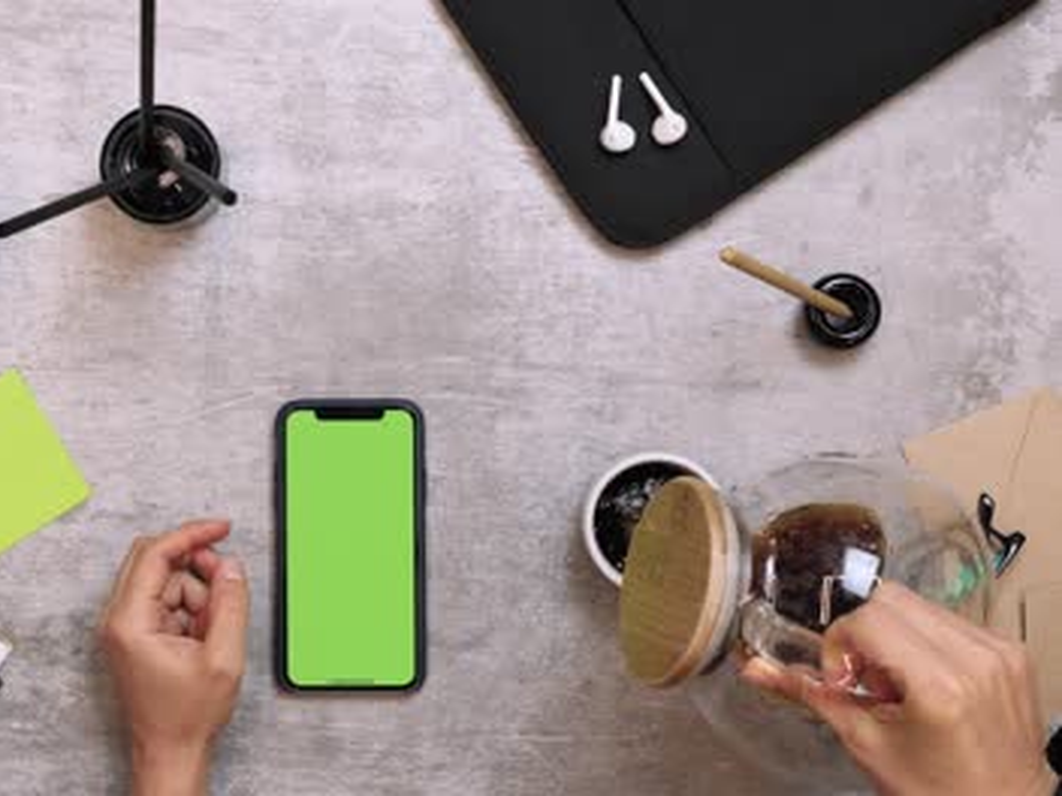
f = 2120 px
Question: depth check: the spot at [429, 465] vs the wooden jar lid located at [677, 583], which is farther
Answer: the spot at [429, 465]

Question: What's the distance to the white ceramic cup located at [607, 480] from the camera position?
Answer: 106 centimetres

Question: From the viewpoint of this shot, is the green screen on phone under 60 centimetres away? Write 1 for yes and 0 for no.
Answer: 0

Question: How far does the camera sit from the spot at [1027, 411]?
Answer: 108 centimetres

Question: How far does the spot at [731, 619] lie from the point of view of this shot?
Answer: 89 centimetres

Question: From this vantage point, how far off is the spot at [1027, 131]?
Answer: 108 centimetres

